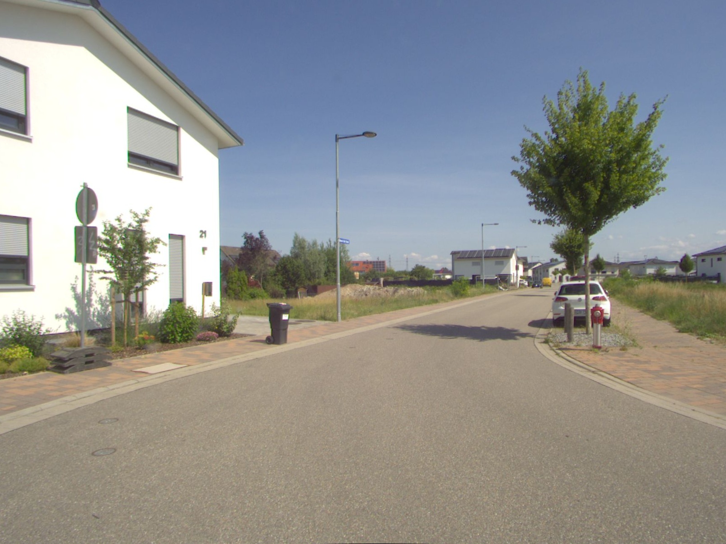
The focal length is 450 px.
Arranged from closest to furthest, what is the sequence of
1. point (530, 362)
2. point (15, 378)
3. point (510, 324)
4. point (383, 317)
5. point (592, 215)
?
point (15, 378), point (530, 362), point (592, 215), point (510, 324), point (383, 317)

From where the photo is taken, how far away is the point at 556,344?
421 inches

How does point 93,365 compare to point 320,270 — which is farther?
point 320,270

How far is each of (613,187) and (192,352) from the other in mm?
10005

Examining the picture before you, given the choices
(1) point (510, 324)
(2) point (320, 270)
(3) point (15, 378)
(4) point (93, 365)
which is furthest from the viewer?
(2) point (320, 270)

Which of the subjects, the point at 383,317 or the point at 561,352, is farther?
the point at 383,317

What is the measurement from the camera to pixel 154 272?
1216 centimetres

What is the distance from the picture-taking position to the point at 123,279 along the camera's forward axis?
9709 millimetres

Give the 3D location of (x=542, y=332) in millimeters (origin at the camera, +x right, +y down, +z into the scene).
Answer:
(5686, 1827, 13859)

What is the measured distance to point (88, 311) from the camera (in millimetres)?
10578

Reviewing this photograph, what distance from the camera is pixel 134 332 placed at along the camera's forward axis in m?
10.2

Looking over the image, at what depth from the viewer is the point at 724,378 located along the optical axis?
6859mm

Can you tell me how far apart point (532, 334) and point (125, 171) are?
12.0m

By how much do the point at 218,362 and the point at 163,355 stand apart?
4.59 ft

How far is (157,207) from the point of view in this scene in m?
12.4

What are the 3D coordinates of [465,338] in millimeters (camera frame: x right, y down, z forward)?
(2852, 1765, 12213)

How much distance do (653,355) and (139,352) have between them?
10645mm

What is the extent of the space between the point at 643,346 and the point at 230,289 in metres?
47.5

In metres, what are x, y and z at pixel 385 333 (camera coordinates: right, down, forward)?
(0.66, 1.74, 12.87)

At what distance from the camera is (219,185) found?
14.5 meters

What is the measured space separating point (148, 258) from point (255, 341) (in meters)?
3.03

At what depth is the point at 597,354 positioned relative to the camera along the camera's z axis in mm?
9160

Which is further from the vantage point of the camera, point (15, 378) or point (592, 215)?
point (592, 215)
